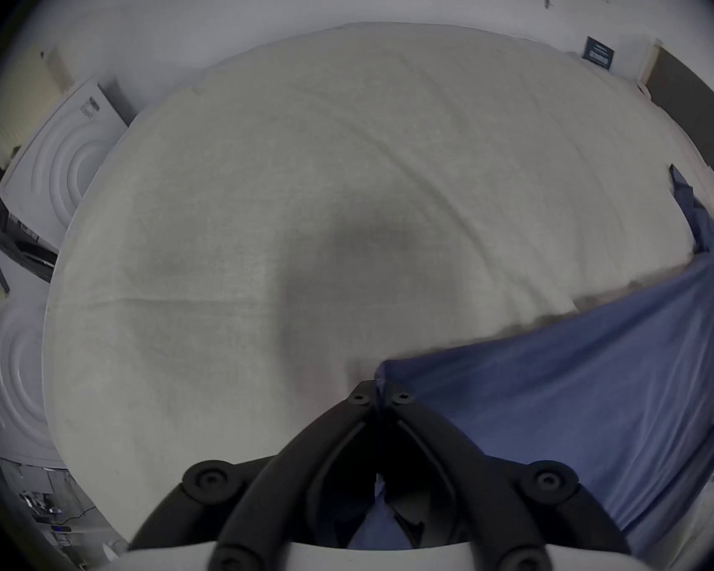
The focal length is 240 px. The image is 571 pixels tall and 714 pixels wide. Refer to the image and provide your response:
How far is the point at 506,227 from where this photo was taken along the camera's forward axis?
130 millimetres

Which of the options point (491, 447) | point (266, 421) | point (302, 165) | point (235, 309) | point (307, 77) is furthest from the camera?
point (307, 77)

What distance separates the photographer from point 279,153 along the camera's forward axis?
178 mm

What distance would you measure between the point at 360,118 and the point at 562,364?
0.242 m

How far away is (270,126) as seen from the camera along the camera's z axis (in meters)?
0.196

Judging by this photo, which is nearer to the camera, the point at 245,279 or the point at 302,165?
the point at 245,279

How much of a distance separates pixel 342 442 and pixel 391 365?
58 mm

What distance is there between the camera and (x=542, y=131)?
0.156m

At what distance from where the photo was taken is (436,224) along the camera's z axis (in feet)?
0.449

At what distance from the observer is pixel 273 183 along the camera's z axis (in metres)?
0.168

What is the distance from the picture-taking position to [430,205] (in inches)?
5.55

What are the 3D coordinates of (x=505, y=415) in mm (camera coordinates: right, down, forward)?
(76, 69, 98)

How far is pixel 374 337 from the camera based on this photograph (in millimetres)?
124

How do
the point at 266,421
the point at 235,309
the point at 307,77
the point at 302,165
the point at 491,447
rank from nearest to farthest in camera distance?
the point at 491,447 → the point at 266,421 → the point at 235,309 → the point at 302,165 → the point at 307,77

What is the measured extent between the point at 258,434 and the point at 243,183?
0.184m

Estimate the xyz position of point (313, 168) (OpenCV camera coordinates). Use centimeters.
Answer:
(-3.4, -8.8, 16.6)

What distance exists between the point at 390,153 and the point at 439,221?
0.068 meters

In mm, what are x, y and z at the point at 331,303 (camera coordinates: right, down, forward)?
(-14, 10, 133)

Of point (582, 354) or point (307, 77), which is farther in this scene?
point (307, 77)

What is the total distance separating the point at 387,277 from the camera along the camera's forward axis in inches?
5.19

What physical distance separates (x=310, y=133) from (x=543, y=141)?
218mm

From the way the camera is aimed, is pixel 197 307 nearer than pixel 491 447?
No

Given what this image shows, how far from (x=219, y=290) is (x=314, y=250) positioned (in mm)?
72
